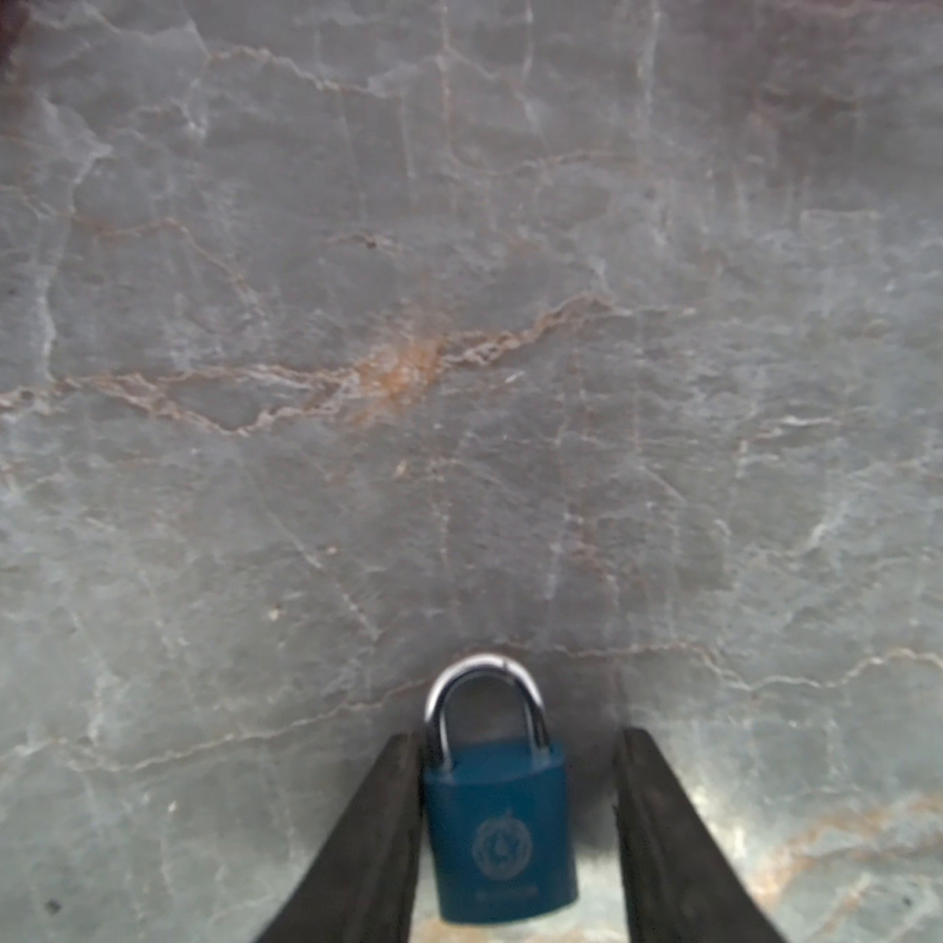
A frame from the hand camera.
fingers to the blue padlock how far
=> 0.6 centimetres
